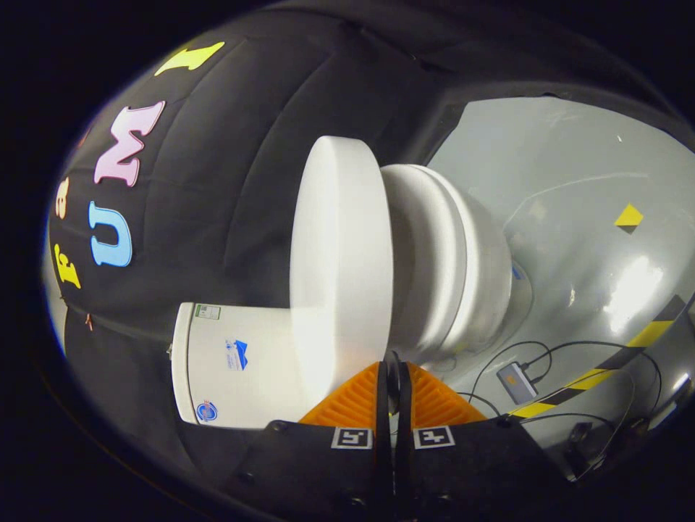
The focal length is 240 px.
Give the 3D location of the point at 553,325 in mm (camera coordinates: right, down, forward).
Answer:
(419, 154, 336)

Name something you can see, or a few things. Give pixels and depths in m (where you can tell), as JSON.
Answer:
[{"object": "white glossy toilet lid", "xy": [339, 254]}, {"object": "grey glossy floor", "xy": [575, 188], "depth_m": 0.319}, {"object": "white rectangular cistern", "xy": [234, 362], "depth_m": 0.393}, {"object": "small grey box", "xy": [517, 382], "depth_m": 0.352}, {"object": "white ceramic bowl", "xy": [459, 267]}]

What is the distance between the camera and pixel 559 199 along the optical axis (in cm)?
35.8

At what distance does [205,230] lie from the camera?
0.710 metres

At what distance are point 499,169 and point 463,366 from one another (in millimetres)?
621

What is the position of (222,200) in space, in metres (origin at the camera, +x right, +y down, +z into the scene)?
(-0.413, -0.222, 0.671)

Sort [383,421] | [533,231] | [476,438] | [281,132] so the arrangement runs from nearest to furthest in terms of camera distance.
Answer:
[476,438] < [383,421] < [533,231] < [281,132]

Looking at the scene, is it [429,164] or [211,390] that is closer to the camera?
[211,390]

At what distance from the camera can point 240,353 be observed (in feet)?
1.365

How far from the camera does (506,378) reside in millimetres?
379

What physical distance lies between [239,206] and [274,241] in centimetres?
19.7

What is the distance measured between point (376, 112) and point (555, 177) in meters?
0.585

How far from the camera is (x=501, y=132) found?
506 mm

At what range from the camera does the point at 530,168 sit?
1.400 ft

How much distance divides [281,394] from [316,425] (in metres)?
0.387

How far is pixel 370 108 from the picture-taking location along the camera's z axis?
2.029 ft

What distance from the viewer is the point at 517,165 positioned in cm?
46.0

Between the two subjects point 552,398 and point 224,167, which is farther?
point 224,167
